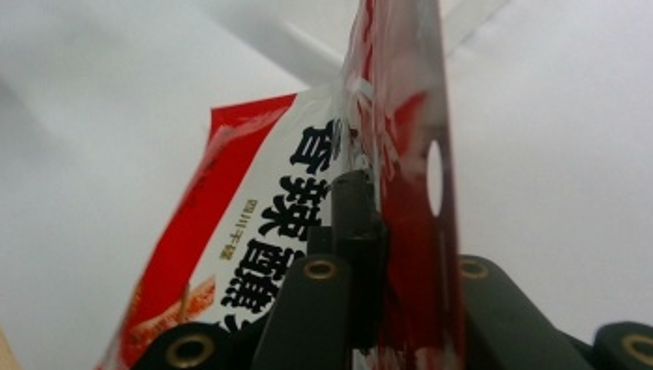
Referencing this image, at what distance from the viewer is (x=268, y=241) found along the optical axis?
0.223 metres

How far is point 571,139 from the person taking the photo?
0.785 feet

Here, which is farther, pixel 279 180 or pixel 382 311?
pixel 279 180

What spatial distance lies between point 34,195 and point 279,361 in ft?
0.873

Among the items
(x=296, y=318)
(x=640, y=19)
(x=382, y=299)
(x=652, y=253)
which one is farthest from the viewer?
(x=640, y=19)

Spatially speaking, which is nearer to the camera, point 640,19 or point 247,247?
point 247,247

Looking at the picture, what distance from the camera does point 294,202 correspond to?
232 millimetres

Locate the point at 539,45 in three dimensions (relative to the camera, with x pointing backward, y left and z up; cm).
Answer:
(-27.8, -14.9, 9.7)

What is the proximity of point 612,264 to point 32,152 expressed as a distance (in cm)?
35.1

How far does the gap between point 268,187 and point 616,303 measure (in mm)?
188

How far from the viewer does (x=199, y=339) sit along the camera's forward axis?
6.1 cm

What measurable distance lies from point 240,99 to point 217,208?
0.084 m

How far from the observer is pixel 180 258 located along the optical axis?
22.2cm

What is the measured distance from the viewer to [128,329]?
0.208 m

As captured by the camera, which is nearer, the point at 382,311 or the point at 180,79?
the point at 382,311

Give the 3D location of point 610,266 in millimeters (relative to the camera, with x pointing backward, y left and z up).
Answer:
(-201, -143, -41)

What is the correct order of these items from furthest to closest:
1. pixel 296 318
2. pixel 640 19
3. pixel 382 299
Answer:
pixel 640 19
pixel 382 299
pixel 296 318

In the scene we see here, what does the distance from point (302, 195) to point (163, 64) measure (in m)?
0.159

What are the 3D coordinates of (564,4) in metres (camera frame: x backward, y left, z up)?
(-0.296, -0.177, 0.135)

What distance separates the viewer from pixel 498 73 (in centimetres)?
26.9

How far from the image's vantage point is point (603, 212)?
0.706ft

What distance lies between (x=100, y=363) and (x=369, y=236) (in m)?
0.185

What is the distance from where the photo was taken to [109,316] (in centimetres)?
21.3
